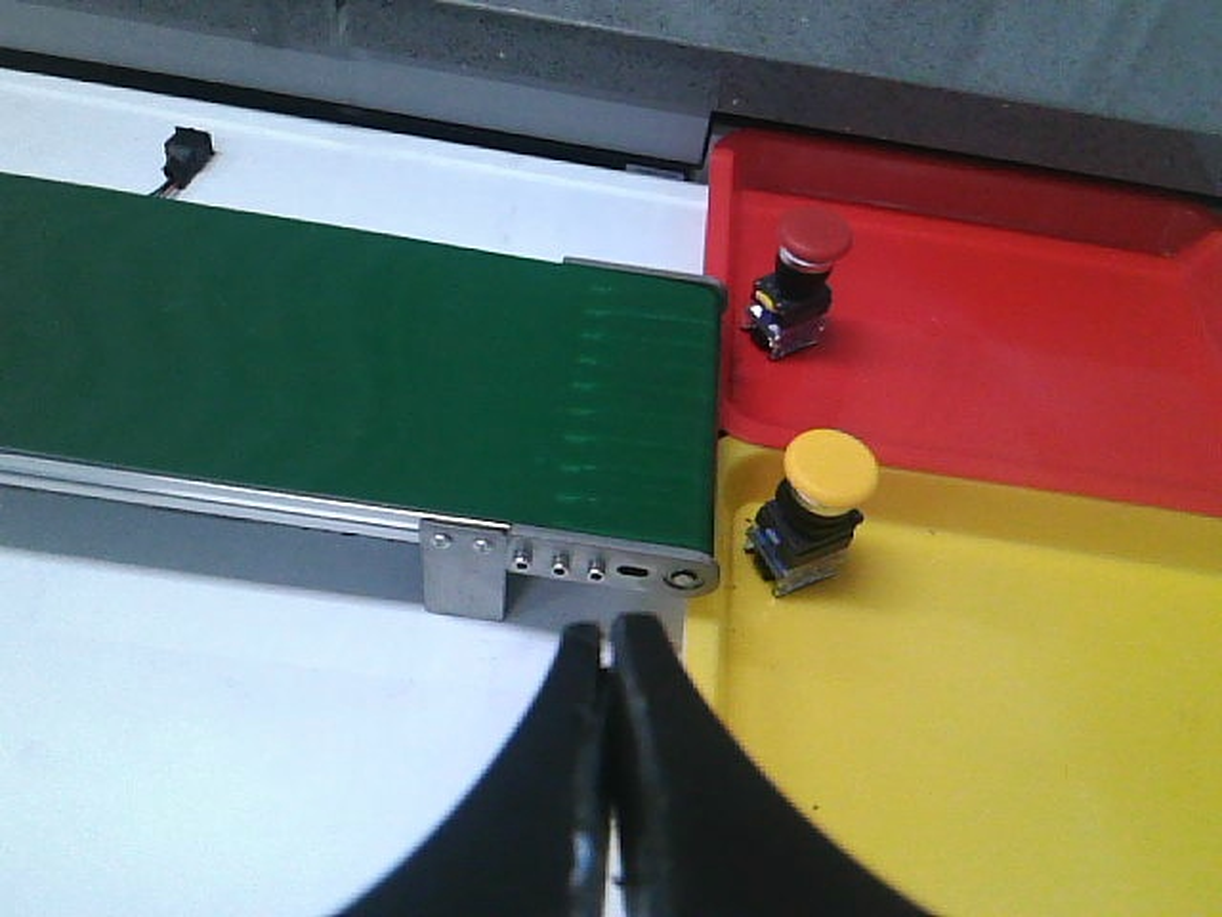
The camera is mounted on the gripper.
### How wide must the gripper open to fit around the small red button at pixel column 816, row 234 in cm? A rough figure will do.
4 cm

